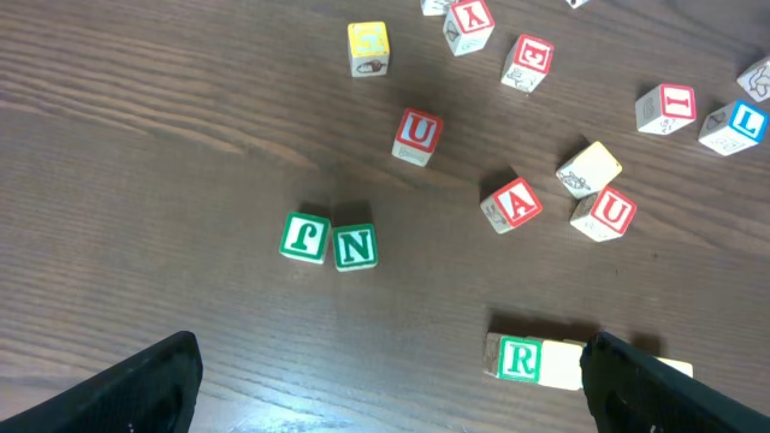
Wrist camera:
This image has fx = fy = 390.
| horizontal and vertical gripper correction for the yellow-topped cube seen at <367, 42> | left by 0.015 m; up by 0.060 m |
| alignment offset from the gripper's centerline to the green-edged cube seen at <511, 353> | right by 0.087 m; down by 0.131 m |
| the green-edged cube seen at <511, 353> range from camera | 0.269 m |
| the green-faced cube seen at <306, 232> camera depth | 0.273 m |
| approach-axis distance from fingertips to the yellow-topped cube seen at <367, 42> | 0.264 m |
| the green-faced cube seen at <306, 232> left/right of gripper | left |
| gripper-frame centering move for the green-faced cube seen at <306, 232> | left by 0.056 m; down by 0.058 m |
